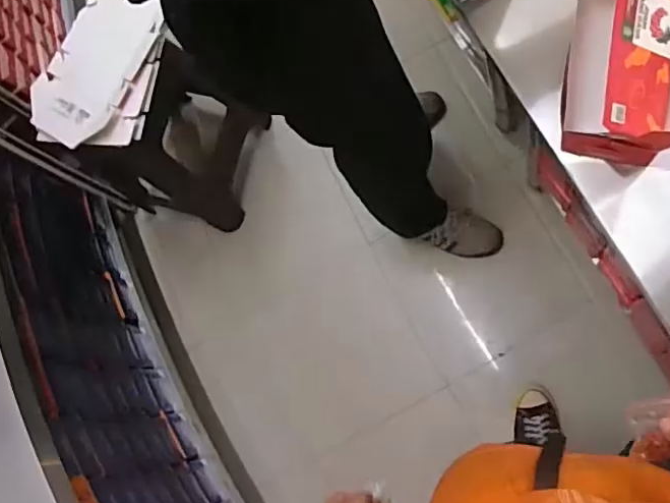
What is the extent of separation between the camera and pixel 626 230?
683 millimetres

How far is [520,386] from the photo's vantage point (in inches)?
55.07

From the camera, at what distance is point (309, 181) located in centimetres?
168.9

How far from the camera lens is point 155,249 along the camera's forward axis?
183.9 cm

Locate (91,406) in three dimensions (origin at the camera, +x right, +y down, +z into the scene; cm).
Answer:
(-52.7, 31.8, 120.5)

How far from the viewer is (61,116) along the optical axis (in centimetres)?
125.9

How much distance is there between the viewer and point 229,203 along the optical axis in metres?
1.70

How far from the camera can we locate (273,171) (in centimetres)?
174.0

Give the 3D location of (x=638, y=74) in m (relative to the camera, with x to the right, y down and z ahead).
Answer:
(0.301, -0.180, 0.558)

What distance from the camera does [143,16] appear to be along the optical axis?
1.25 m

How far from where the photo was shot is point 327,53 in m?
0.88
